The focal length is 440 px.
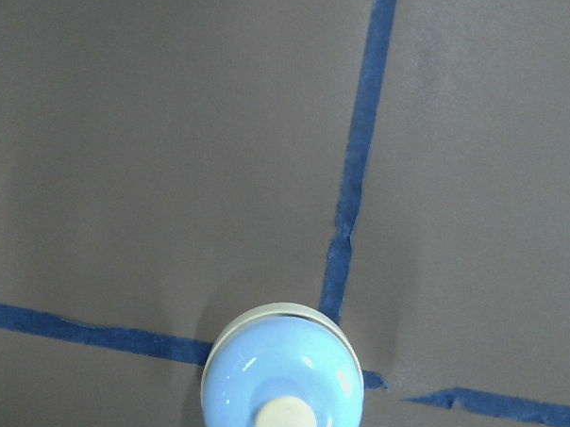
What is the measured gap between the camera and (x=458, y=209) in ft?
0.62

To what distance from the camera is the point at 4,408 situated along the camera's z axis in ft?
0.60

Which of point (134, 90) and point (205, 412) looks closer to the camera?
point (205, 412)

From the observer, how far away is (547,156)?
190mm

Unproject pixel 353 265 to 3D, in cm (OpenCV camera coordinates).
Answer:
(2.9, 2.2, 18.6)

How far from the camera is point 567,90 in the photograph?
191 mm

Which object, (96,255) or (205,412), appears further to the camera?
(96,255)

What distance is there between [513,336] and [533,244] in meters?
0.04

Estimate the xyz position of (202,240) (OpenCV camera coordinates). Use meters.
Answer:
(-0.035, 0.011, 0.184)

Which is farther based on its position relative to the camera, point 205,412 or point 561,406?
point 561,406

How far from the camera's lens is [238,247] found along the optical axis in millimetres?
185

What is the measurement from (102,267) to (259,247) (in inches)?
2.59

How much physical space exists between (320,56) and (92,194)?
4.42 inches

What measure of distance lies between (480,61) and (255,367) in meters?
0.16

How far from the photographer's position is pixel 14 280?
18.2cm

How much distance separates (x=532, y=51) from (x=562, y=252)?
3.50 inches

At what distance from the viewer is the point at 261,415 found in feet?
0.47

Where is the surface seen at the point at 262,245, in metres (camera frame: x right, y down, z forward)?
(-0.009, 0.014, 0.185)

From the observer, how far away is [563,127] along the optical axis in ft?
0.62

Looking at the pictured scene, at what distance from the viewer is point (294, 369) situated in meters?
0.15

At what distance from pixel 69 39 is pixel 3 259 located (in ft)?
0.31
